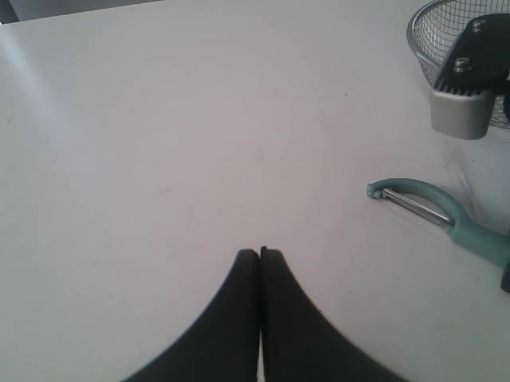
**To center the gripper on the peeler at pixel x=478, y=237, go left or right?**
The answer is right.

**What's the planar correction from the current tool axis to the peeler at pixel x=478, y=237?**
Move the gripper 139 millimetres to the right and 53 millimetres down.

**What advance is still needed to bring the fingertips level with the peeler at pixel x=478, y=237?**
Roughly 117 millimetres ahead of the tips.

